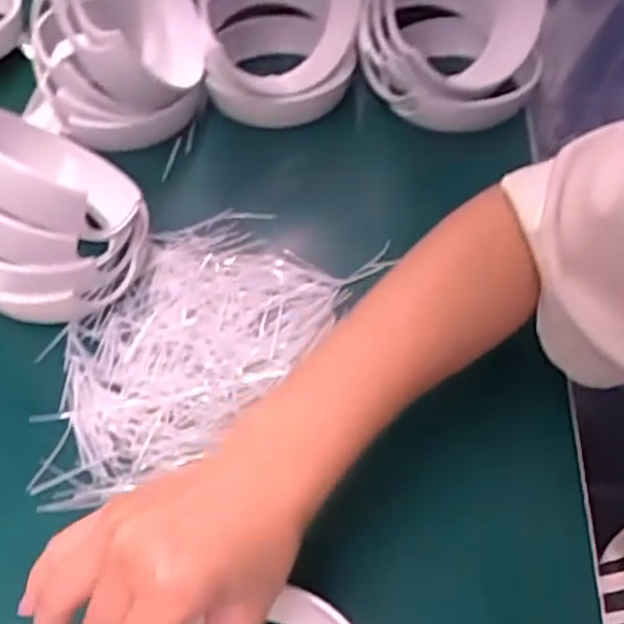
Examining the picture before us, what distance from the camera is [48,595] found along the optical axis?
0.275 m

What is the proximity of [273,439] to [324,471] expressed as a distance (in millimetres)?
25

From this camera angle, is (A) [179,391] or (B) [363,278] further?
(B) [363,278]

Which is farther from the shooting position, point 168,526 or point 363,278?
point 363,278

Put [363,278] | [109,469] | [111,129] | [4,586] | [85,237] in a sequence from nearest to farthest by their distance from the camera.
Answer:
[4,586], [109,469], [85,237], [363,278], [111,129]

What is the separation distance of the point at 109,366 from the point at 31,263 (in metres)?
0.071

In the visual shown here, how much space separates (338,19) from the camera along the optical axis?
0.601 m

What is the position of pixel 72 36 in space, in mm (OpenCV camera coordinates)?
(-173, -196, 569)

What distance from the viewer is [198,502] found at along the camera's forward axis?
0.278m

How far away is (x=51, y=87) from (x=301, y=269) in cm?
24.0

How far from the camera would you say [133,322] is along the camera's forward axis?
1.496 feet

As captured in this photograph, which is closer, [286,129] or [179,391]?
[179,391]

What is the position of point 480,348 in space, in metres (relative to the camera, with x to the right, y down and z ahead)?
(0.080, 0.018, 0.372)

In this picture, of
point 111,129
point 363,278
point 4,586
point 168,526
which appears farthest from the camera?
point 111,129

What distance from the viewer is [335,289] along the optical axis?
0.481m

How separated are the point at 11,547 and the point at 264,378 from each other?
160 millimetres

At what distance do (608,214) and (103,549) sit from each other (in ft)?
0.807

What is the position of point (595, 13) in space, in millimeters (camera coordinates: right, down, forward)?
(191, -200, 567)

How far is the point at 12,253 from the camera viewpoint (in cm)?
41.7

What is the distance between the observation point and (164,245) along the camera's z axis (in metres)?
0.506

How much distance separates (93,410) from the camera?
41.1 cm

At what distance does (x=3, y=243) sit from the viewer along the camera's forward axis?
41.3 centimetres

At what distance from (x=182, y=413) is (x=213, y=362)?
0.127 feet
